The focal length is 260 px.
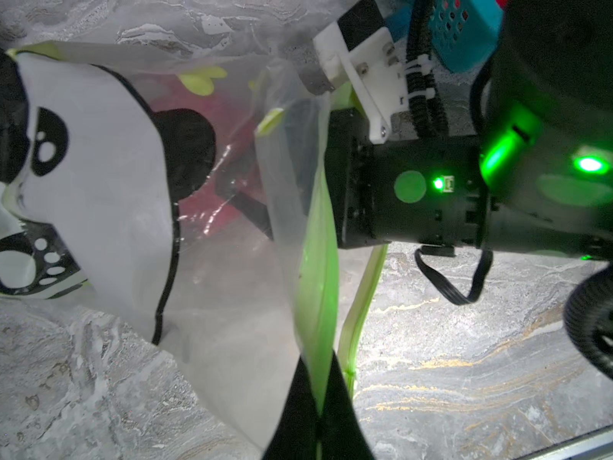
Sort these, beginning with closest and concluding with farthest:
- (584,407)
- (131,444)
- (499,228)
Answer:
(499,228) < (584,407) < (131,444)

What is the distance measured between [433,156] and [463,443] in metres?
0.272

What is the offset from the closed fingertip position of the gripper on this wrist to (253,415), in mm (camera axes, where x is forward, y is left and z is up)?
(168, 58, -124)

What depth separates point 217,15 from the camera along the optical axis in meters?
0.281

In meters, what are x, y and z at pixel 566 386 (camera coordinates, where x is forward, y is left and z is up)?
(0.233, -0.248, -0.140)

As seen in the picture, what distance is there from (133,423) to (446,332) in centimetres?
32.6

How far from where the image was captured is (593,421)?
0.758 ft

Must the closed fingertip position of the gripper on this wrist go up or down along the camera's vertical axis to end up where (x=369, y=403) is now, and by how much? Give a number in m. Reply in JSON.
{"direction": "down", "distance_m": 0.112}

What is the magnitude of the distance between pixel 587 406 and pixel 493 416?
88 millimetres

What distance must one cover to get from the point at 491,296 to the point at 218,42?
37.6 cm

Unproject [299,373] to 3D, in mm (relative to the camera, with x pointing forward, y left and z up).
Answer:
(80, 2, -41)

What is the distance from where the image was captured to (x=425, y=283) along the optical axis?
9.79 inches

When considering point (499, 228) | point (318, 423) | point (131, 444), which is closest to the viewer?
point (318, 423)

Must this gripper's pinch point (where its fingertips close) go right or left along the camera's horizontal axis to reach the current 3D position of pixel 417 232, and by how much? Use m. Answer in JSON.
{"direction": "right", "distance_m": 0.050}

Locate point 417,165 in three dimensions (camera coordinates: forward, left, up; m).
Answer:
(0.124, -0.056, 0.031)

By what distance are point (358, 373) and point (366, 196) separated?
193mm

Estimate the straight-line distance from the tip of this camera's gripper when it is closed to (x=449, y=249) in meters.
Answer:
0.082

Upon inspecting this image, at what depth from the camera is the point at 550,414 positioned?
9.26 inches

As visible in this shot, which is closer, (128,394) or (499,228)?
(499,228)

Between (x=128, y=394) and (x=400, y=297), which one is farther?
(x=128, y=394)

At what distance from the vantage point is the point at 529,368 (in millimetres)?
237

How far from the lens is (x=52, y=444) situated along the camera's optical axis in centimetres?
29.1

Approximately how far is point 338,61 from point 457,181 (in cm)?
10.8

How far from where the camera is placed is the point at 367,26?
0.151 meters

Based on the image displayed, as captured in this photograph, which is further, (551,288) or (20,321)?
(20,321)

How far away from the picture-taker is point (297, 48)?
27.0 cm

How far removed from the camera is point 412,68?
136mm
